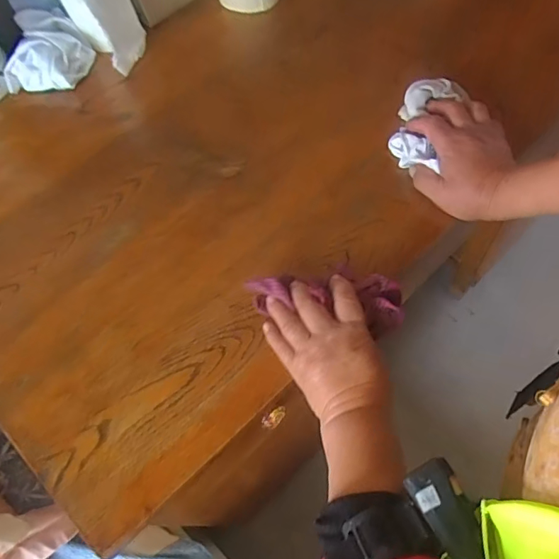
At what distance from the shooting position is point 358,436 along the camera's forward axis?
367 millimetres

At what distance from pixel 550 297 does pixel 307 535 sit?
90.1 centimetres

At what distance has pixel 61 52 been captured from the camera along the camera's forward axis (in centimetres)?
64.1

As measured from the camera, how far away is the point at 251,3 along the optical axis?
2.235 feet

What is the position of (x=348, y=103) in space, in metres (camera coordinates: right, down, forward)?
(0.087, -0.209, 0.596)

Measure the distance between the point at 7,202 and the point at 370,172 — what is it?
0.410 meters

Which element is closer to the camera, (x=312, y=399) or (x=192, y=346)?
(x=312, y=399)

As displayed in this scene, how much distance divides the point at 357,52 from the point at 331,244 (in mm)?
270

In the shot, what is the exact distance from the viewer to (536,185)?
428 mm

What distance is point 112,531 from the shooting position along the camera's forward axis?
40.1cm

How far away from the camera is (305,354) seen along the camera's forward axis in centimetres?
42.3

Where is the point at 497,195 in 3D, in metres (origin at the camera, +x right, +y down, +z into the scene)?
(0.216, -0.081, 0.463)

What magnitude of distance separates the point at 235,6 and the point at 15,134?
1.081 ft

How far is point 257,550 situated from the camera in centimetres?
104.2

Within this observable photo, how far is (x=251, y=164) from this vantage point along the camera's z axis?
1.853 feet

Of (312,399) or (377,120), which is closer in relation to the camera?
(312,399)

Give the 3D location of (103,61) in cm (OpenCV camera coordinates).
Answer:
(-22.4, -27.7, 67.5)

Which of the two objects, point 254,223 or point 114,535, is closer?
point 114,535

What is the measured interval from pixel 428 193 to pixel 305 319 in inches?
8.16

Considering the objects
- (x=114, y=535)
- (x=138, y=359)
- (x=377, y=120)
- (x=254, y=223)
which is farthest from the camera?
(x=377, y=120)

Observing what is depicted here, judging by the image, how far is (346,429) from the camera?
14.78 inches

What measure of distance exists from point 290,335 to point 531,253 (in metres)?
1.033

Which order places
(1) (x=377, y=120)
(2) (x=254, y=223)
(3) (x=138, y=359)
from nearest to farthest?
(3) (x=138, y=359) < (2) (x=254, y=223) < (1) (x=377, y=120)
